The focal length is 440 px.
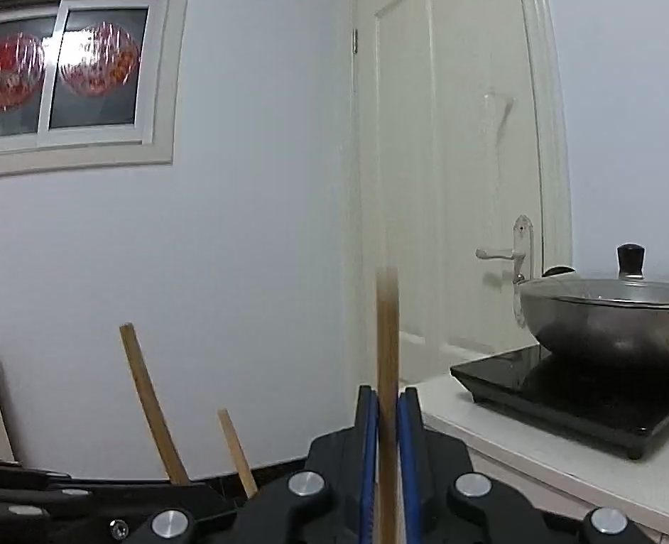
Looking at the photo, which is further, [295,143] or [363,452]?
[295,143]

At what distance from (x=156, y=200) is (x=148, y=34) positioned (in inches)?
26.81

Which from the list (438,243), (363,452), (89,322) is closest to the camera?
(363,452)

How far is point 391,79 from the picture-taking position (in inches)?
53.90

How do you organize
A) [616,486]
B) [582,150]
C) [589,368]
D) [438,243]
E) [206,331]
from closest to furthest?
[616,486] → [589,368] → [582,150] → [438,243] → [206,331]

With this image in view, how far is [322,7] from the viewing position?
160.6 centimetres

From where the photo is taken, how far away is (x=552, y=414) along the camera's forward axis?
0.384 meters

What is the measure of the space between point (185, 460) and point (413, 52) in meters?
1.606

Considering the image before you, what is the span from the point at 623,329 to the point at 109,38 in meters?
1.802

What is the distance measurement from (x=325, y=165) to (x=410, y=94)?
1.558 ft

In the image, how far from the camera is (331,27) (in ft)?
5.338

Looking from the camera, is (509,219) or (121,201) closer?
(509,219)

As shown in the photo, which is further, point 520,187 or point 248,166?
point 248,166

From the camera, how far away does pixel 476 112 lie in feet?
3.379

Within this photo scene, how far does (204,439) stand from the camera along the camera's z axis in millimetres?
1491

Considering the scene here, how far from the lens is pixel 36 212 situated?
123.0 centimetres

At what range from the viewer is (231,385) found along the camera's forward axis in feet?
5.031

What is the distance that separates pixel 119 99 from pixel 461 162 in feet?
4.006

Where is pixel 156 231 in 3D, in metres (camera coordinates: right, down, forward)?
(-0.608, -0.141, 1.412)

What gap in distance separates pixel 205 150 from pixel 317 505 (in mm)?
1538

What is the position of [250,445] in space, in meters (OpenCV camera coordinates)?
(-0.332, 0.653, 1.566)

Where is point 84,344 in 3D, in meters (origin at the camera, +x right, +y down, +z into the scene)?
(-0.856, 0.233, 1.312)

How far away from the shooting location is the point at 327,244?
166.4cm
